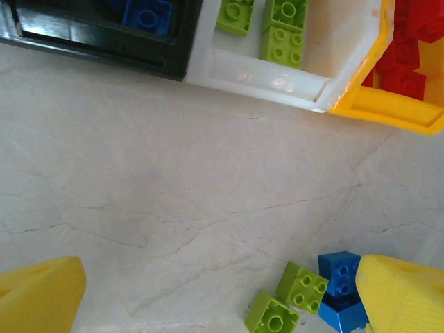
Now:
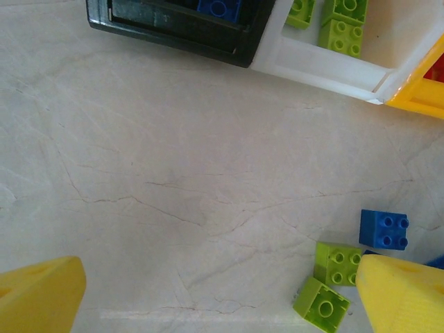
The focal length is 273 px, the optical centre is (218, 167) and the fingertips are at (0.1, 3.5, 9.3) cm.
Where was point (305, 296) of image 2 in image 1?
[255, 311]
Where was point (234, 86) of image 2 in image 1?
[173, 99]
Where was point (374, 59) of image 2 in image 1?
[312, 68]
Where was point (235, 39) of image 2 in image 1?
[164, 52]
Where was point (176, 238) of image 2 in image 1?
[116, 264]
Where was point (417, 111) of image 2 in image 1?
[360, 118]
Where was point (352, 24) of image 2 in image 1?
[292, 31]
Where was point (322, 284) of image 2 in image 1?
[272, 299]
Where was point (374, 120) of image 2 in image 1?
[321, 127]
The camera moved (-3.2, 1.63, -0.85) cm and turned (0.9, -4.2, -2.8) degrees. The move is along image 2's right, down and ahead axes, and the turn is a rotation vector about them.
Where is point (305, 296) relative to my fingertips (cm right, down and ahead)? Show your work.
Same point in image 1: (255, 311)
Lens distortion: small
With the camera's turn undone = (255, 311) rotated by (-0.9, 4.2, 2.8) degrees = (269, 320)
Disparity in x = 269 - 305 = -36 px
Pixels from centre = 269 - 218 = 51 px
Depth = (focal length * move right - pixels from centre * move ahead) / disparity = (273 * (-3.2) - 51 * (-0.85)) / (-36) = (-873.6 - (-43.35)) / (-36) = -830.25 / (-36) = 23.1 cm
Right of the camera = (x - centre x) * depth / focal length = (305 - 218) * 23.1 / 273 = 7.4 cm
Down from the camera = (y - centre y) * depth / focal length = (296 - 167) * 23.1 / 273 = 10.9 cm
Offset = (right, down, depth) - fingertips = (7.4, 10.9, 23.1) - (0.1, 3.5, 9.3) = (7.3, 7.4, 13.8) cm
Between the fingers? no
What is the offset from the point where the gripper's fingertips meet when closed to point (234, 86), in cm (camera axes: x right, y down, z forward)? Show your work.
Same point in image 1: (173, 99)
Lens distortion: small
With the camera's turn undone = (173, 99) rotated by (-0.9, 4.2, 2.8) degrees = (197, 103)
Disparity in x = 197 - 234 = -37 px
Pixels from centre = 197 - 218 = -21 px
Depth = (focal length * move right - pixels from centre * move ahead) / disparity = (273 * (-3.2) - (-21) * (-0.85)) / (-37) = (-873.6 - 17.85) / (-37) = -891.45 / (-37) = 24.1 cm
Right of the camera = (x - centre x) * depth / focal length = (234 - 218) * 24.1 / 273 = 1.4 cm
Down from the camera = (y - centre y) * depth / focal length = (86 - 167) * 24.1 / 273 = -7.2 cm
Offset = (right, down, depth) - fingertips = (1.4, -7.2, 24.1) - (0.1, 3.5, 9.3) = (1.3, -10.7, 14.8) cm
Between the fingers? no
